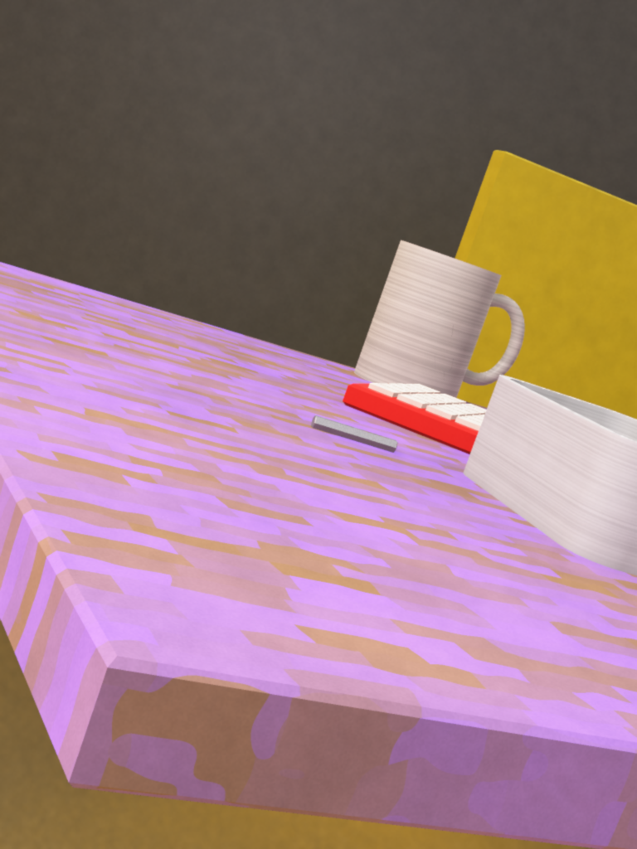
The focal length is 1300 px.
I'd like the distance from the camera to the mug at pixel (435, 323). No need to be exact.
~0.9 m

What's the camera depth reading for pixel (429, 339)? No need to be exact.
~0.9 m

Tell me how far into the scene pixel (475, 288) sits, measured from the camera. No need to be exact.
~0.9 m

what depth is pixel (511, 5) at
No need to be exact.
~4.2 m

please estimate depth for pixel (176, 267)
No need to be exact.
~4.3 m

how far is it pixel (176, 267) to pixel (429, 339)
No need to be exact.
~3.4 m

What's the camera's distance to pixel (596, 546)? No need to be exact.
~0.6 m

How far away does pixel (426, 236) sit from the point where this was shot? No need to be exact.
~4.3 m

